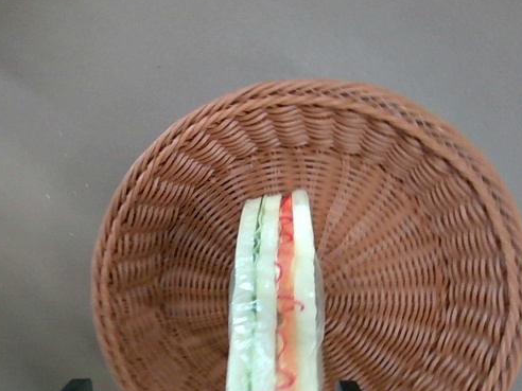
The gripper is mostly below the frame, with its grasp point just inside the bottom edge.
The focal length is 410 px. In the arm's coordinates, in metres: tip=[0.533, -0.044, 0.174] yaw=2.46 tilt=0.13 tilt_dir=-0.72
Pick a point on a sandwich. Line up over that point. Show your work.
Sandwich: pixel (275, 324)
Where the gripper would land: (243, 324)
Gap right in the image ≈ 0.019 m
Gap up in the image ≈ 0.001 m
Image right, in the arm's axes = (cos(yaw), sin(yaw)) = (cos(2.46), sin(2.46)) = (-0.777, 0.630)
Image up, in the arm's axes = (-sin(yaw), cos(yaw)) = (-0.630, -0.777)
Move = gap right * image right + gap up * image up = 0.019 * (-0.777, 0.630) + 0.001 * (-0.630, -0.777) = (-0.015, 0.011) m
Goal = tip + move = (0.533, -0.044) + (-0.015, 0.011) = (0.518, -0.033) m
Length of the move = sqrt((-0.015)^2 + 0.011^2) = 0.019 m
Lined up before the move (within 0.02 m)? 0.019 < 0.02, so yes
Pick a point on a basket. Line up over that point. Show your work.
Basket: pixel (172, 175)
Where the gripper would land: (243, 324)
Gap right in the image ≈ -0.056 m
Gap up in the image ≈ 0.087 m
Image right, in the arm's axes = (cos(yaw), sin(yaw)) = (cos(2.46), sin(2.46)) = (-0.777, 0.630)
Image up, in the arm's axes = (-sin(yaw), cos(yaw)) = (-0.630, -0.777)
Move = gap right * image right + gap up * image up = -0.056 * (-0.777, 0.630) + 0.087 * (-0.630, -0.777) = (-0.011, -0.103) m
Goal = tip + move = (0.533, -0.044) + (-0.011, -0.103) = (0.522, -0.147) m
Length of the move = sqrt((-0.011)^2 + (-0.103)^2) = 0.104 m
Lined up before the move (within 0.02 m)? 0.104 >= 0.02, so no
